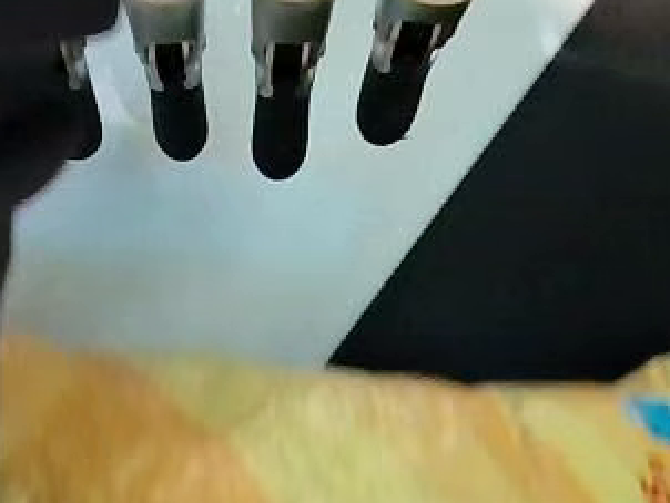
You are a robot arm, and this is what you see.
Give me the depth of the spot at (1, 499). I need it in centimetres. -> 12.7 cm
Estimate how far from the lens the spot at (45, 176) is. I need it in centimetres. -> 6.1 cm
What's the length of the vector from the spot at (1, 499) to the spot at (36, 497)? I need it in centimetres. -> 0.7 cm
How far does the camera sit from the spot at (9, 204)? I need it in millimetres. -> 59 mm
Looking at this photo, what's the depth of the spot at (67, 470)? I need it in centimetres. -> 13.4 cm
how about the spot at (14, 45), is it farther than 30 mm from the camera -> yes
